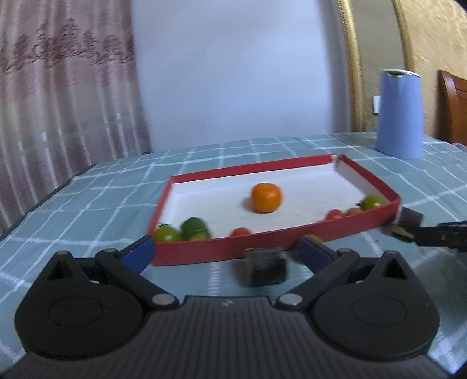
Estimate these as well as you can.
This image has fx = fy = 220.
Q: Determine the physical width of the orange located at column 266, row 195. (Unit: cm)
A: 4.1 cm.
